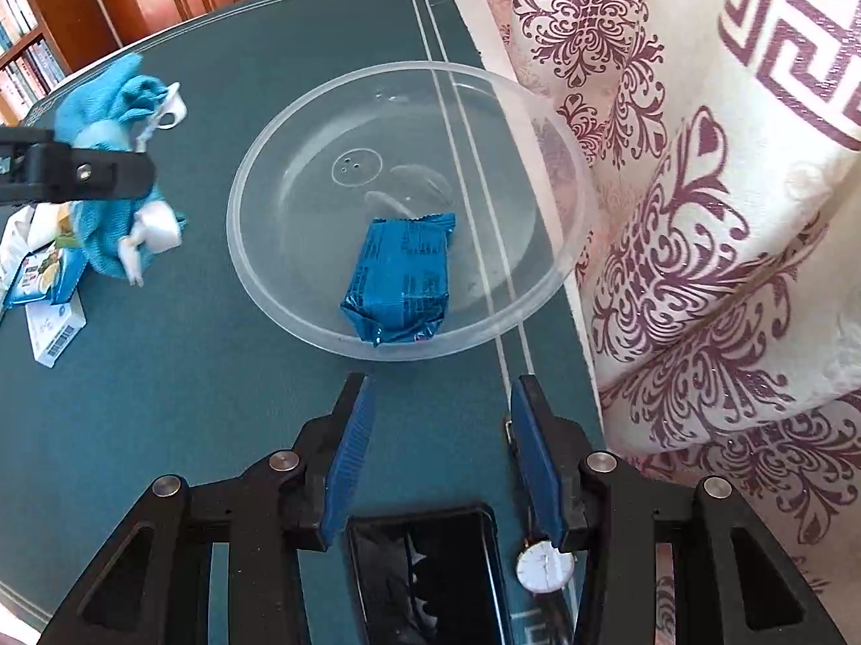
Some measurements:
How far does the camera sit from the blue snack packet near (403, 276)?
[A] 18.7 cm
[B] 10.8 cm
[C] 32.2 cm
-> [A] 18.7 cm
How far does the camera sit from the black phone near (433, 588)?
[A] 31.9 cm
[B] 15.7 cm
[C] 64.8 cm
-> [B] 15.7 cm
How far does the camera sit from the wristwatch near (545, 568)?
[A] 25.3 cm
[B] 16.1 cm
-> [B] 16.1 cm
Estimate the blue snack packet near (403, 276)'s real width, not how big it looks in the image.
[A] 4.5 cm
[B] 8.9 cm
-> [A] 4.5 cm
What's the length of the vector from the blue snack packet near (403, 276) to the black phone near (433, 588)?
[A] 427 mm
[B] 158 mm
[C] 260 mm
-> [B] 158 mm
